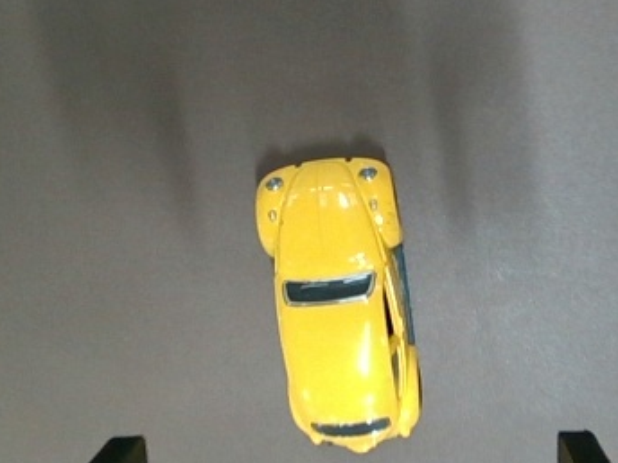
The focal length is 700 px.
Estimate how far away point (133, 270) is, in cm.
24.5
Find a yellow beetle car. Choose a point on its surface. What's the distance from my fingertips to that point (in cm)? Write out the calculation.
Where the fingertips would meet: at (355, 442), depth ≈ 16.4 cm
Yellow beetle car: at (336, 311), depth ≈ 20.5 cm
Ahead = object depth − fingertip depth = 20.5 − 16.4 = 4.1 cm
Right of the fingertips ≈ -0.8 cm
Down from the fingertips ≈ -2.4 cm
Total distance = √(ahead² + right² + down²) = √(4.1² + (-0.8)² + (-2.4)²) = 4.8 cm
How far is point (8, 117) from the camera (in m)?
0.233
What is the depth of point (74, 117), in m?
0.233
